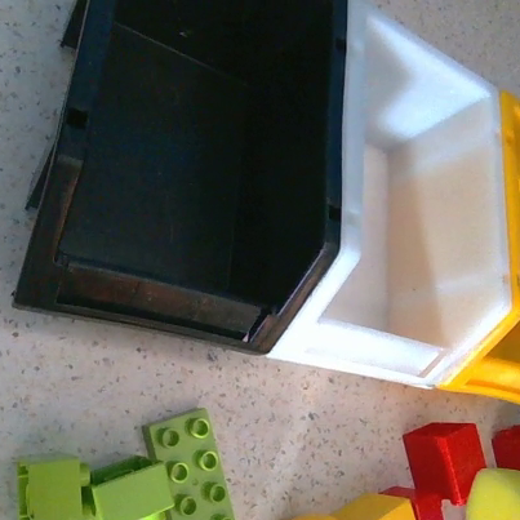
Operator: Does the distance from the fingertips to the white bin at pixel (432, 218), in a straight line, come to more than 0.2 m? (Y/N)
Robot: Y
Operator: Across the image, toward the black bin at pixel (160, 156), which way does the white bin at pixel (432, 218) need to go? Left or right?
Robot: left
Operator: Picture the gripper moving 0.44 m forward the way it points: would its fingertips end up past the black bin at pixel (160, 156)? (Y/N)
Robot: Y
